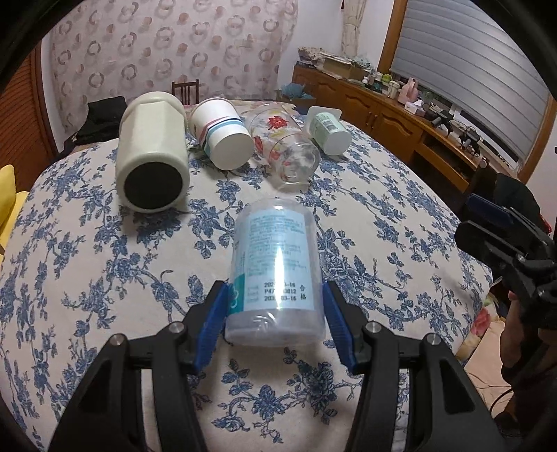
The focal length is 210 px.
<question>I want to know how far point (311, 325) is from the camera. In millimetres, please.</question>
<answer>Around 92 mm.</answer>
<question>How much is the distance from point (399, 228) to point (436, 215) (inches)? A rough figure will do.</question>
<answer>Around 4 in.</answer>
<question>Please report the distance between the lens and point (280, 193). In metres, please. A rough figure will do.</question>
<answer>Around 0.22 m.</answer>
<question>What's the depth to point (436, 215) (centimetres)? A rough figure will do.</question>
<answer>Around 26 cm.</answer>
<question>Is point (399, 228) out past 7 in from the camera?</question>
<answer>Yep.</answer>
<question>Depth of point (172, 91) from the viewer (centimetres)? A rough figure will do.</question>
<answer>Around 144 cm.</answer>
